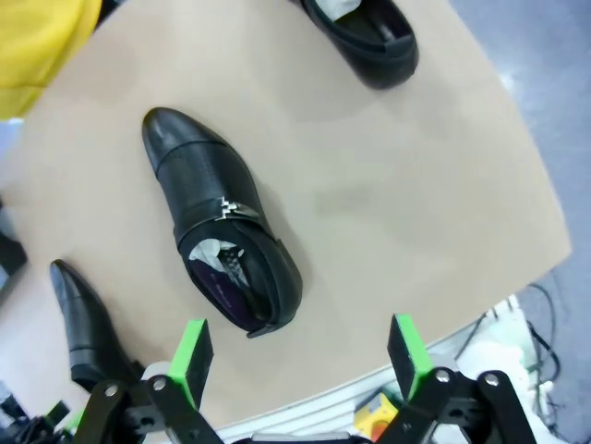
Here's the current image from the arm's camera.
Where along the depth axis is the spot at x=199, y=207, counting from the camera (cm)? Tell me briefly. About 29.8 cm from the camera.
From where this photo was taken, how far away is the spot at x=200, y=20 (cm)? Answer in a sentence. It's 33.4 cm away.
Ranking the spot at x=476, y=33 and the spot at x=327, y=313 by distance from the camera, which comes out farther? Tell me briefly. The spot at x=476, y=33.
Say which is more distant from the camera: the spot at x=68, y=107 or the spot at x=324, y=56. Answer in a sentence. That's the spot at x=68, y=107.
